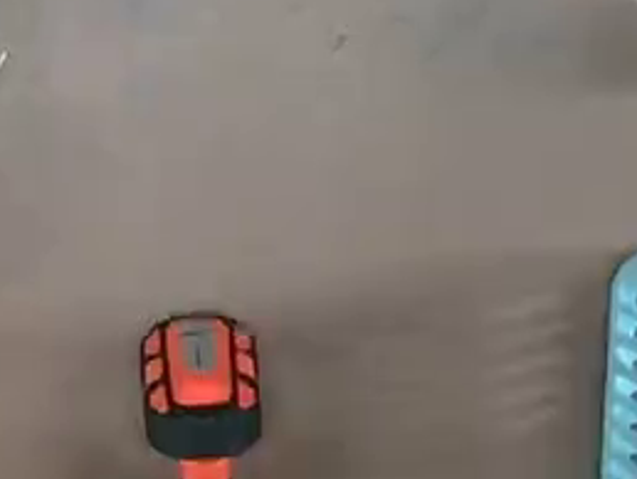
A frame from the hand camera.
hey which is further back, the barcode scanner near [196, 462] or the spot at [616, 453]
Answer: the spot at [616, 453]
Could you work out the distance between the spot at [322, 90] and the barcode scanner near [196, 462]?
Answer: 0.240 metres
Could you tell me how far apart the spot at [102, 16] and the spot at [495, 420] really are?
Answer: 0.362 metres
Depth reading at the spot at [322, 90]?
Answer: 0.610 metres
